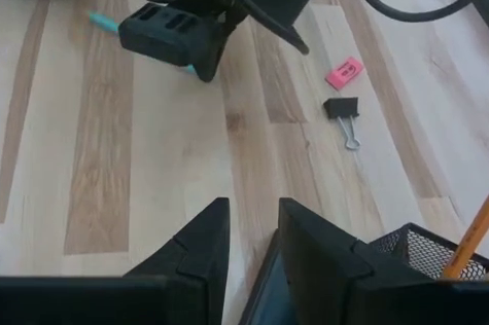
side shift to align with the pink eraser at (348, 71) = 13 centimeters right
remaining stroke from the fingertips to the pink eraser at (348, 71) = 29 centimeters
